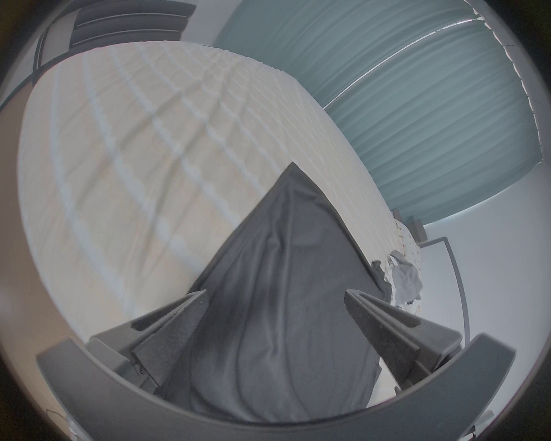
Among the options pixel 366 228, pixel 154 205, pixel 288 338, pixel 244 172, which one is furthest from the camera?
pixel 366 228

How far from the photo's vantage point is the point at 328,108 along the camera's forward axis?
1.169 metres

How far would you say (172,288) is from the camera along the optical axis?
123 mm

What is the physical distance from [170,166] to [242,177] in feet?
0.351

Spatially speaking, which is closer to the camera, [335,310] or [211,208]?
[211,208]

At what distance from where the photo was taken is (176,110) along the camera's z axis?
0.605 feet

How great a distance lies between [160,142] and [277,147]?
0.775ft

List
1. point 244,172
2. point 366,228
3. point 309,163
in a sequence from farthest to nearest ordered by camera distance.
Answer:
1. point 366,228
2. point 309,163
3. point 244,172

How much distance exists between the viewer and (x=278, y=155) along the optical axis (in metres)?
0.312

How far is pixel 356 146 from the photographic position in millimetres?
1264

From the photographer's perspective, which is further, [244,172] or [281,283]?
[244,172]

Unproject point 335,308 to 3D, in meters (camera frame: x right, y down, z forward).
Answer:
(0.118, 0.169, 0.252)

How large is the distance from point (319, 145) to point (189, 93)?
1.470 feet

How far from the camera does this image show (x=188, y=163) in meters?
0.178

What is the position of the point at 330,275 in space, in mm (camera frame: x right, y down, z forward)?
(110, 106, 273)

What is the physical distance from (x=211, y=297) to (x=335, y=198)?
1.305ft

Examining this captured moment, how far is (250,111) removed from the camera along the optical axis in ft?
1.013

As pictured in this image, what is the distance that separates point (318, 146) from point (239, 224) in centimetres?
45.4

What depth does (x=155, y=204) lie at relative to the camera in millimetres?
138

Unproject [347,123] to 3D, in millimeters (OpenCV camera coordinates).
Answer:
(695, -928, 1173)

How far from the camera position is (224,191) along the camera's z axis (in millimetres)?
200

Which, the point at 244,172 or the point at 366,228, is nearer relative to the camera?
the point at 244,172

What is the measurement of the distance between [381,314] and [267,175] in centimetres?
25.7
